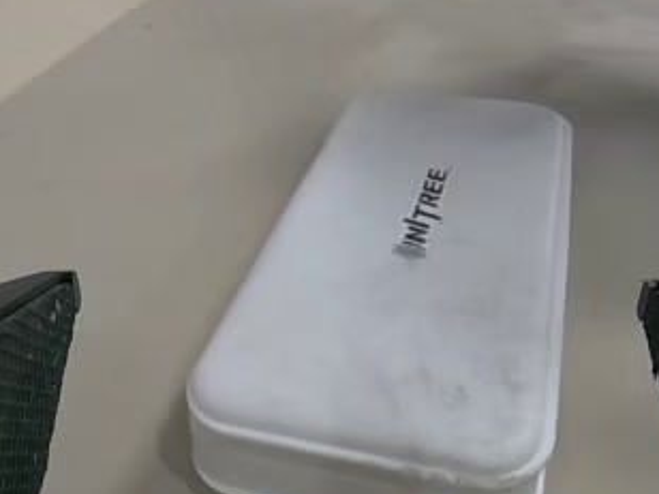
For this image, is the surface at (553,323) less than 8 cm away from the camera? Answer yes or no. no
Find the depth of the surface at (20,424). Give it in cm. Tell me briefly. The depth of the surface at (20,424) is 8.2 cm.
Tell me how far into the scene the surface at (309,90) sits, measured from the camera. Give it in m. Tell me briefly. Along the camera's viewing axis, the surface at (309,90) is 0.388 m out.
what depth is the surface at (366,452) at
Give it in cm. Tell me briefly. The surface at (366,452) appears at a camera distance of 17.4 cm.
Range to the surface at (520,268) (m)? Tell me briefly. In this image, the depth of the surface at (520,268) is roughly 0.224 m.
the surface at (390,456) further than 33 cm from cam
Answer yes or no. no
